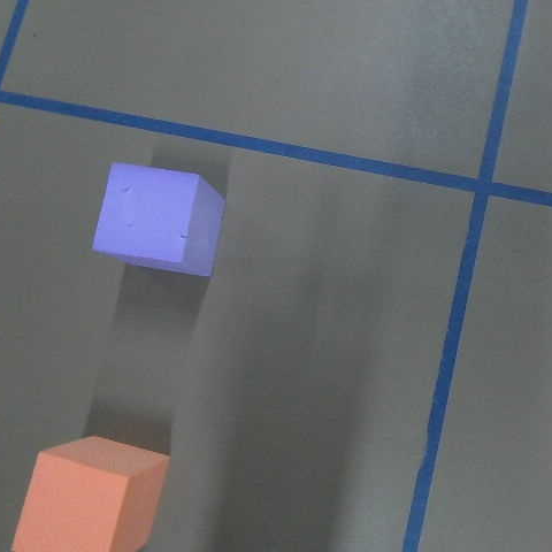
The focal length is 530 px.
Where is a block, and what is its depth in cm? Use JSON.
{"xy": [96, 488], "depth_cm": 31.9}
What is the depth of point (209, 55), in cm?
42.2
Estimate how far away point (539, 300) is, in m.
0.38
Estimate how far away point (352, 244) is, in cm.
39.1
